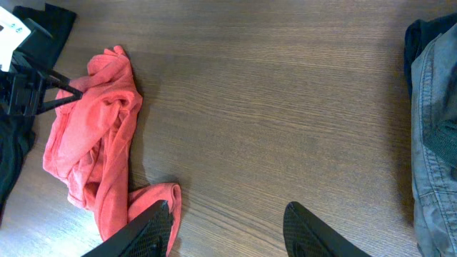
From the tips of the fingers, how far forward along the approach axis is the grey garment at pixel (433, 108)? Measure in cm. The fingertips would come level with the grey garment at pixel (433, 108) after a forward move of 15.0 centimetres.
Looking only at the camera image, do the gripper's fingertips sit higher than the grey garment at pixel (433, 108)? No.
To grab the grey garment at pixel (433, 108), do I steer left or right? Compared with the jaws, the grey garment at pixel (433, 108) is off to the right.
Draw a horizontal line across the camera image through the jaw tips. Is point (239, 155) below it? No.
